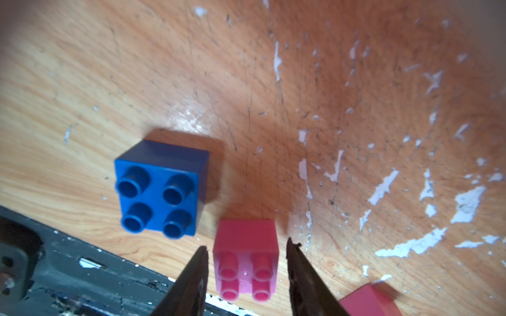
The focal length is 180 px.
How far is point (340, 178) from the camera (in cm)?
8.8
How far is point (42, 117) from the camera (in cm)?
7.8
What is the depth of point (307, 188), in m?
0.091
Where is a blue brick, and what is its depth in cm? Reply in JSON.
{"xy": [160, 171], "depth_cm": 6.7}
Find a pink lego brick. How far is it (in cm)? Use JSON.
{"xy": [246, 249], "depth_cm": 8.2}
